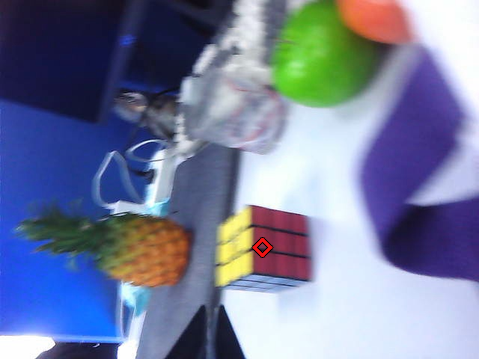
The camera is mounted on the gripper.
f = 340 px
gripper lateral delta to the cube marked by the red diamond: right by 2 centimetres
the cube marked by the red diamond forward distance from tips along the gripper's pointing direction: 14 centimetres
